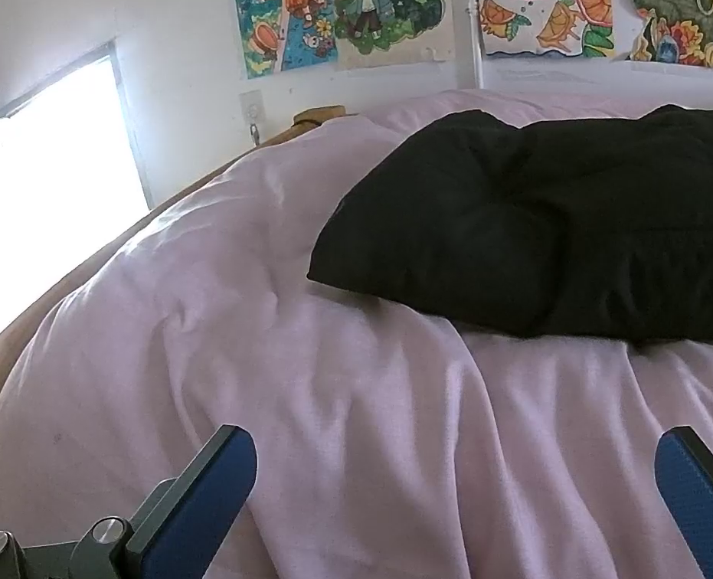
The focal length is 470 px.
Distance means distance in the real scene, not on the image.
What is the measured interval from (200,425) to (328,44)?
35.41 inches

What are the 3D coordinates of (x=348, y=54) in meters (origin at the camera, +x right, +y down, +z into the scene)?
(-0.033, -0.488, 0.905)

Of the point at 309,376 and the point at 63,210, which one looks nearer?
the point at 309,376

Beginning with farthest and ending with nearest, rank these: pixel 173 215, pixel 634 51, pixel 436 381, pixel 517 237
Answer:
pixel 634 51, pixel 173 215, pixel 517 237, pixel 436 381

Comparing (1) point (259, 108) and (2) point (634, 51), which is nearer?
(2) point (634, 51)

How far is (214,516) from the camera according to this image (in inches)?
3.69

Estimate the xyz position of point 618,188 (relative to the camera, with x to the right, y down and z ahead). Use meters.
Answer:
(0.146, -0.059, 0.233)

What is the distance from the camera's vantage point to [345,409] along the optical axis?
0.680 feet

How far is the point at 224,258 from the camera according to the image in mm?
337

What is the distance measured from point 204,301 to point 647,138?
12.38 inches

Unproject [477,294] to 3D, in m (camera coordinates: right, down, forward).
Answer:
(0.063, 0.003, 0.243)

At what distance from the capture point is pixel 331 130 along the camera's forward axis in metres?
0.630

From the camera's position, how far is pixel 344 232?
268 mm

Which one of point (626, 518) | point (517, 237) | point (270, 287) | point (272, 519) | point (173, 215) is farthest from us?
point (173, 215)

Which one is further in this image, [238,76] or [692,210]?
[238,76]

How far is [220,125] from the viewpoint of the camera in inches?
43.45

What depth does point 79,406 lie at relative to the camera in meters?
0.243

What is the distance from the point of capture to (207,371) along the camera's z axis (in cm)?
24.3

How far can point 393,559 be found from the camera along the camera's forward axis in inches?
6.52

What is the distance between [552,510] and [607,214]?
0.157 meters

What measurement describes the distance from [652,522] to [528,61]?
86.8 cm

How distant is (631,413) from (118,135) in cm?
144.6

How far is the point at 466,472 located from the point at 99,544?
0.145m
